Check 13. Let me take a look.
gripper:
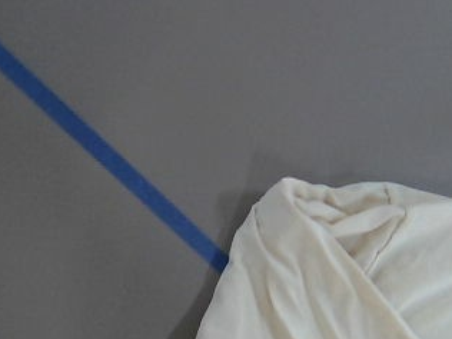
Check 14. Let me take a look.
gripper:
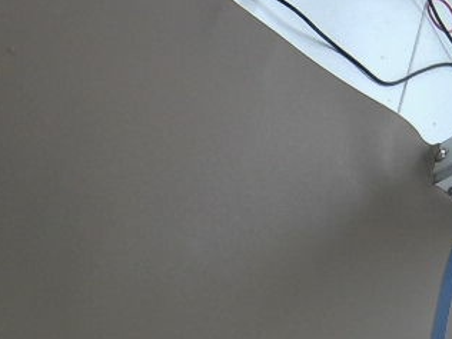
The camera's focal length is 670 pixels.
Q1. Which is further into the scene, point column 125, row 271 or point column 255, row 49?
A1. Point column 255, row 49

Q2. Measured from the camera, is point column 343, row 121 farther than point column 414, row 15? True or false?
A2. False

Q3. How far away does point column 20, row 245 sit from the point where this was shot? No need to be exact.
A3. 28 cm

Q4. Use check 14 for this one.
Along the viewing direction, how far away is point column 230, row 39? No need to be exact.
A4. 39 cm

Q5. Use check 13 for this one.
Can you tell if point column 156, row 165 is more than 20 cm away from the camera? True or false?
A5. True

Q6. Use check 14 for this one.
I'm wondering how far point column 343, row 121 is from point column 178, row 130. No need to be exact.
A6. 12 cm

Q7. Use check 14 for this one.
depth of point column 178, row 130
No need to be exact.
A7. 34 cm

